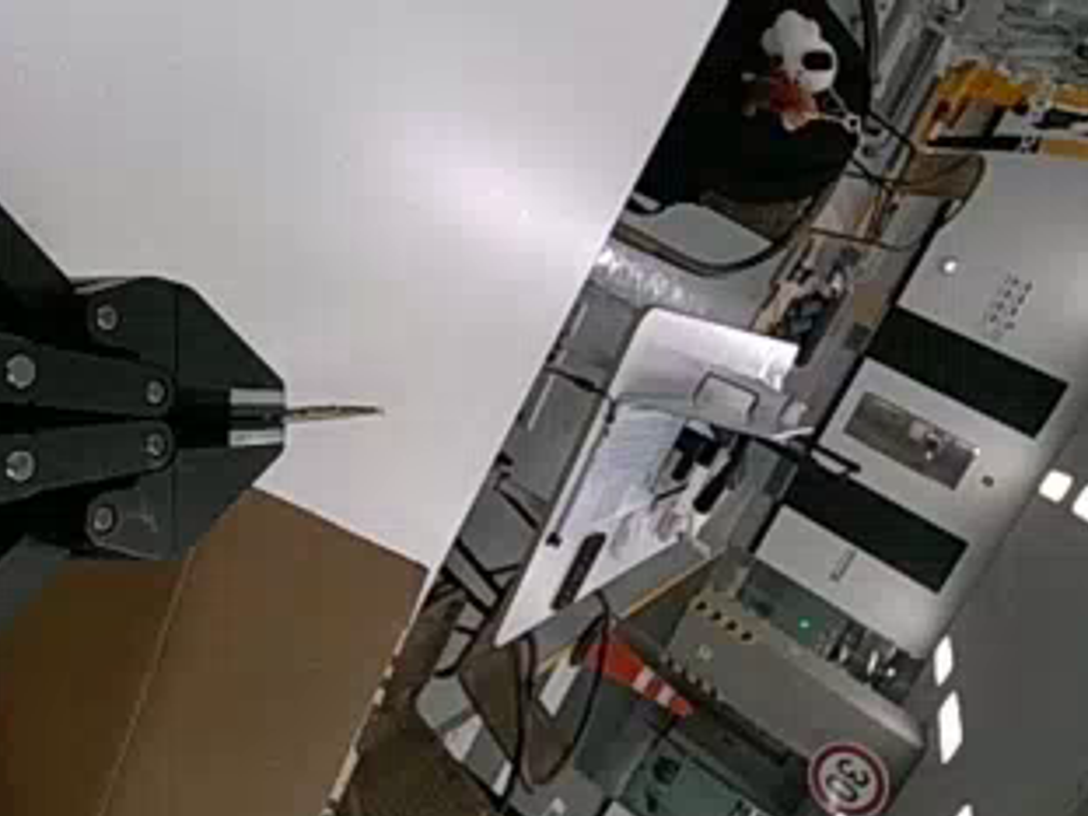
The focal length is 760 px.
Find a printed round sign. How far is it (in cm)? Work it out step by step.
Location: (848, 772)
Edges: (809, 780), (886, 780)
Size in pixels = 886 − 809 = 77 px
Real size ≈ 44.2 cm
Distance = focal length × real size ÷ size in pixels = 760 × 44.2 ÷ 77 = 436.3 cm
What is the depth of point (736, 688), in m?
7.95
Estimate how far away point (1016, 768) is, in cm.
485.8
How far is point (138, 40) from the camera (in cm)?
26.0
